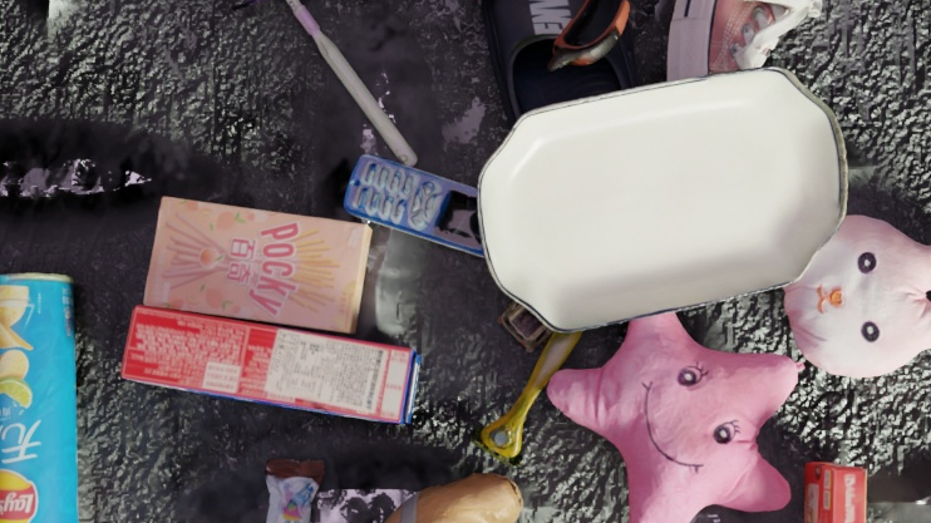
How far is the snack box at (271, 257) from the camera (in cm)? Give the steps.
Edge pixels: (152, 248), (365, 278)
Actual size across the line of sight ≈ 16.1 cm
Size in pixels = √((365 - 152)² + (278 - 248)²) = 215 px
Focal length ≈ 1150 px
Distance from the camera = focal length × actual size / size in pixels = 1150 × 16.1 / 215 = 86.1 cm
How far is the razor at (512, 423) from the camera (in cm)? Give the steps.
Edge pixels: (556, 333), (493, 455)
Actual size across the line of sight ≈ 10.1 cm
Size in pixels = √((556 - 493)² + (455 - 333)²) = 137 px
Distance from the camera = focal length × actual size / size in pixels = 1150 × 10.1 / 137 = 84.8 cm
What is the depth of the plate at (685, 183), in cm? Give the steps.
Edge pixels: (480, 234), (846, 160)
Actual size across the line of sight ≈ 26.1 cm
Size in pixels = √((846 - 480)² + (234 - 160)²) = 373 px
Distance from the camera = focal length × actual size / size in pixels = 1150 × 26.1 / 373 = 80.5 cm
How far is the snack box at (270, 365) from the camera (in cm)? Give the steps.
Edge pixels: (126, 340), (416, 388)
Actual size across the line of sight ≈ 21.5 cm
Size in pixels = √((416 - 126)² + (388 - 340)²) = 294 px
Distance from the camera = focal length × actual size / size in pixels = 1150 × 21.5 / 294 = 84.1 cm
